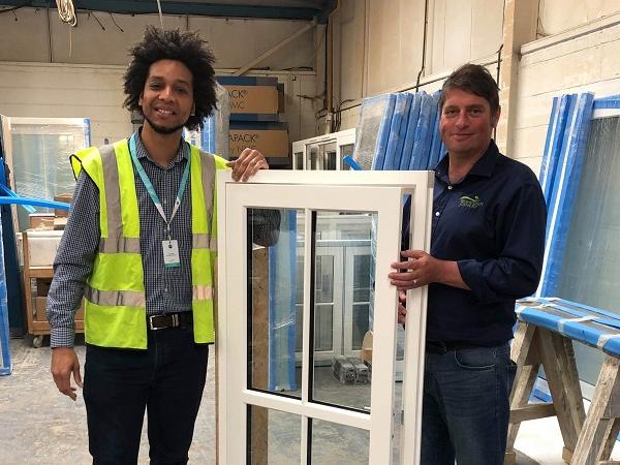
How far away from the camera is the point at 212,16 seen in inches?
248

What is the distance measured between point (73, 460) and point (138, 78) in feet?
5.92

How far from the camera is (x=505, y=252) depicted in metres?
1.07

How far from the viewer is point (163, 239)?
1236 millimetres

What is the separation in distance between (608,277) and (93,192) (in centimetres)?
214

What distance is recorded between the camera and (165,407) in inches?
51.3

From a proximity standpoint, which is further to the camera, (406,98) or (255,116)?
(255,116)

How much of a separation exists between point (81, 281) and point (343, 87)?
5336mm

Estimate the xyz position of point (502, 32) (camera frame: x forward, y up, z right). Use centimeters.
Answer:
(306, 118, 113)

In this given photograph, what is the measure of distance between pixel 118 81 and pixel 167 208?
18.0 feet

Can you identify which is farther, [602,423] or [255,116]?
[255,116]

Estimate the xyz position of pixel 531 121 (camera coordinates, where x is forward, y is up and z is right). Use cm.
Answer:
(273, 58, 116)

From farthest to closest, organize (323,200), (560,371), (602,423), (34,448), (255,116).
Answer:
(255,116) → (34,448) → (560,371) → (602,423) → (323,200)

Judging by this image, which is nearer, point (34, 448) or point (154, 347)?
point (154, 347)

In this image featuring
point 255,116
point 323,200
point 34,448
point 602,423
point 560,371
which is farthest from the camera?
point 255,116

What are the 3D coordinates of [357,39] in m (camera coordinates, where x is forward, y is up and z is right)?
(5.67, 2.10, 0.51)

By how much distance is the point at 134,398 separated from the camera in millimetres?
1253

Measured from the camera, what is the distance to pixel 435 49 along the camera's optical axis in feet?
13.0

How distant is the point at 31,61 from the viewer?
601 centimetres

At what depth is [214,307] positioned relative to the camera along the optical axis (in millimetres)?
1297

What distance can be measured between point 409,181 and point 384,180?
2.0 inches

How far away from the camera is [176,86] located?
4.09 feet

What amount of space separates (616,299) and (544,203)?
1.49 m
